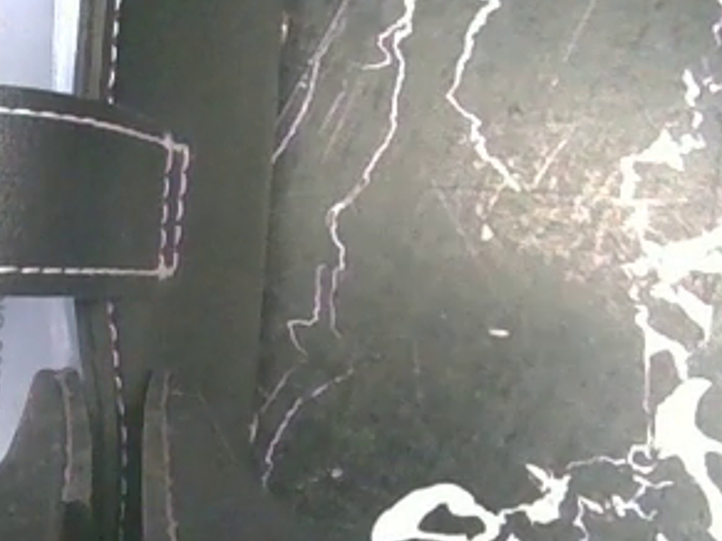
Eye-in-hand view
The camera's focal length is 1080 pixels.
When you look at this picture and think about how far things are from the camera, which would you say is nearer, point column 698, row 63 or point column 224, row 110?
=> point column 224, row 110
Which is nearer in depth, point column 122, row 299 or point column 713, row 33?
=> point column 122, row 299
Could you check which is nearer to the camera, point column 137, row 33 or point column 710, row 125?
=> point column 137, row 33
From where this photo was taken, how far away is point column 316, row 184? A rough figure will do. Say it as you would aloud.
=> twenty centimetres
